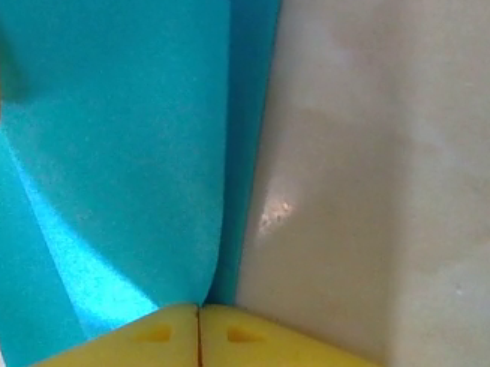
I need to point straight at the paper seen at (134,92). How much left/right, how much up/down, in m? left by 0.009 m; up by 0.037 m
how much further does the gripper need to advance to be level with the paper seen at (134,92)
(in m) 0.012 m
